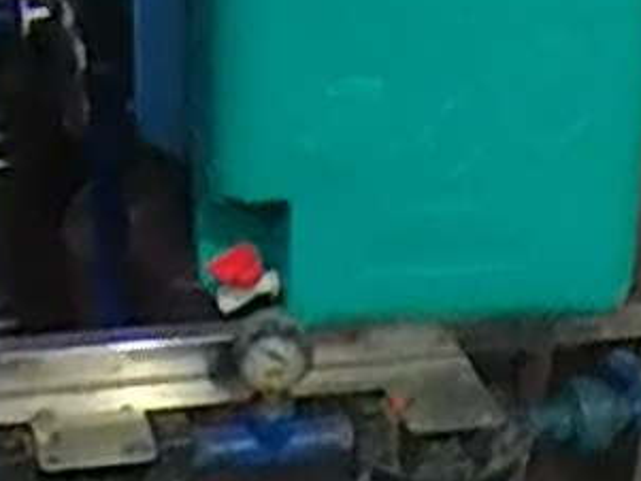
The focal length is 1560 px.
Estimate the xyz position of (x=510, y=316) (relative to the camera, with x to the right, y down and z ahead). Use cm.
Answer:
(14.1, 5.7, 115.7)

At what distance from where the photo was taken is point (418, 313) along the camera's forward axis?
1.144m

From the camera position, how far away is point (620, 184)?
1111mm

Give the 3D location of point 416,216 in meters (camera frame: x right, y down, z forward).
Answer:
(0.068, -0.017, 1.101)

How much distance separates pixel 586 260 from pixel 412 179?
151mm

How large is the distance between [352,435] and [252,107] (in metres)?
0.242

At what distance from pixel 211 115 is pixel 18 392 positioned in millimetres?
232

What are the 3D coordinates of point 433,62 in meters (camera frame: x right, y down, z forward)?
(0.077, -0.122, 1.068)

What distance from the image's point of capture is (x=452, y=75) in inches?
41.99

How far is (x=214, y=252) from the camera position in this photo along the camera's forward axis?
3.695 feet

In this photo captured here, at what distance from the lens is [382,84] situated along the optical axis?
1.055m

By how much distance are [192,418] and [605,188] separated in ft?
1.108

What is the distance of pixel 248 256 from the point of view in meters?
1.127

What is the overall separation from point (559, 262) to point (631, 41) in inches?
6.77

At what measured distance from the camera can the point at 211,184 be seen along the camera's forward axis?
1098 mm

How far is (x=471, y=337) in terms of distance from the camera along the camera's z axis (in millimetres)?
1173

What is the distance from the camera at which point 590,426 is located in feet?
3.786

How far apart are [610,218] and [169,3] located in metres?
0.379
